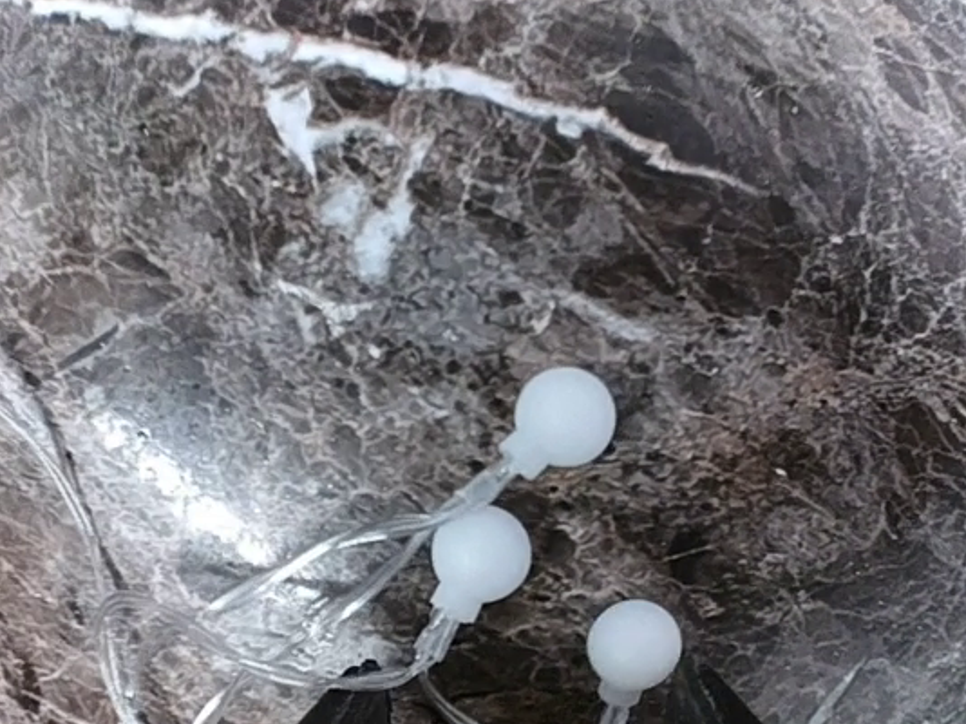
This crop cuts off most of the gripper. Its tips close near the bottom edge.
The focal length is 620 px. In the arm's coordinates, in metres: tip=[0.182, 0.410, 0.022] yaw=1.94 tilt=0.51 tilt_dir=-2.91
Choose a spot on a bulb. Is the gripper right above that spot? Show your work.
Bulb: pixel (634, 643)
Spot straight below the gripper: (525, 678)
Error right in the image ≈ 0.019 m
Error up in the image ≈ 0.007 m
Image right, in the arm's axes = (cos(yaw), sin(yaw)) = (cos(1.94), sin(1.94)) = (-0.361, 0.933)
Image up, in the arm's axes = (-sin(yaw), cos(yaw)) = (-0.933, -0.361)
Move = error right · image right + error up · image up = 0.019 · (-0.361, 0.933) + 0.007 · (-0.933, -0.361) = (-0.013, 0.015) m
New position = tip + move = (0.182, 0.410) + (-0.013, 0.015) = (0.169, 0.425) m
Distance to move = √((-0.013)² + 0.015²) = 0.01985 m
Lined up (within 0.02 m)? 0.01985 < 0.02, so yes
